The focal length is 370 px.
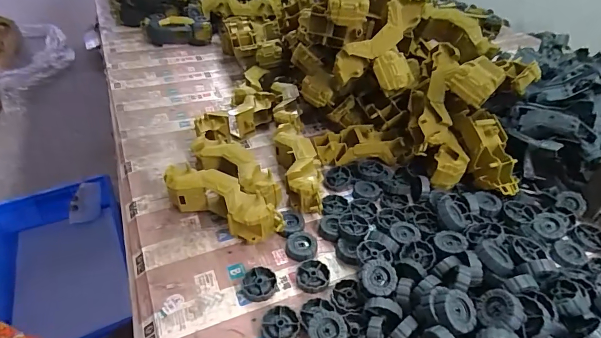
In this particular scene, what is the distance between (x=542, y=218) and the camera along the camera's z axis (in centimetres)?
50.0

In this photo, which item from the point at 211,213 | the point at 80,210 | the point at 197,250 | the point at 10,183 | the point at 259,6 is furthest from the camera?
the point at 10,183

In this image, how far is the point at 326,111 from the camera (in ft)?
2.028

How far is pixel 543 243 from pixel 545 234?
13mm

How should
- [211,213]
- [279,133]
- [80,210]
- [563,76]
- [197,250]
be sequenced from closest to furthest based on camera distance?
[197,250], [211,213], [279,133], [563,76], [80,210]

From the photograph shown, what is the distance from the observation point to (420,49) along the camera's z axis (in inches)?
25.36

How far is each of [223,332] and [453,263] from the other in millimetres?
255

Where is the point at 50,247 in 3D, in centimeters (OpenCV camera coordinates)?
(-94.9, 29.6, 139.6)

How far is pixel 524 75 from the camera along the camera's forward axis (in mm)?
592

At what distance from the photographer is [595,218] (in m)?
0.517

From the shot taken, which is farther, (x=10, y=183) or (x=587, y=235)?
(x=10, y=183)

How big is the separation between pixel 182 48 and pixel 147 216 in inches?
24.17

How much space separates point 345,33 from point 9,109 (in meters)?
2.208

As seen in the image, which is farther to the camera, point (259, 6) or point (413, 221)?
point (259, 6)

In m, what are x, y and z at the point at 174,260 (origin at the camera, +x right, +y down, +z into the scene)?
(-0.154, 0.112, 0.448)

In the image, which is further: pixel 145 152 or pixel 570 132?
pixel 145 152

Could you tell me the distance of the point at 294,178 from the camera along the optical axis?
0.498 metres

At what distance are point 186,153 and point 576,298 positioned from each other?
55.0cm

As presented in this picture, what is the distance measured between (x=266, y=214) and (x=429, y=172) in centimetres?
25.8

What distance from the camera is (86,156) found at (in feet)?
6.341

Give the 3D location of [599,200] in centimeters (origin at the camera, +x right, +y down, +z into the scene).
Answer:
(41.5, 4.4, 51.1)

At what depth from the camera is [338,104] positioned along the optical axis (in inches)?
24.84

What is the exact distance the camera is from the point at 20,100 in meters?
2.103
